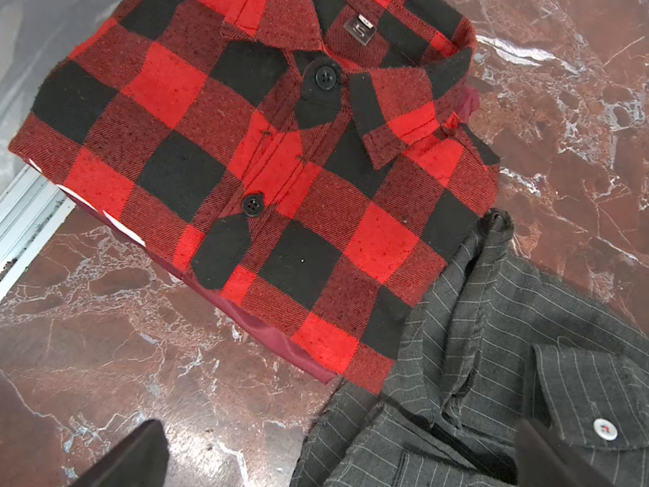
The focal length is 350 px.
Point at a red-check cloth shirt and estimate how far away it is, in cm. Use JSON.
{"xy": [303, 183], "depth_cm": 21.7}
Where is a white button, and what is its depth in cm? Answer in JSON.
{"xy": [606, 430], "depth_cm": 20.8}
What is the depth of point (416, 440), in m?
0.249
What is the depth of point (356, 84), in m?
0.212
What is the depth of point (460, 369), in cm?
23.3
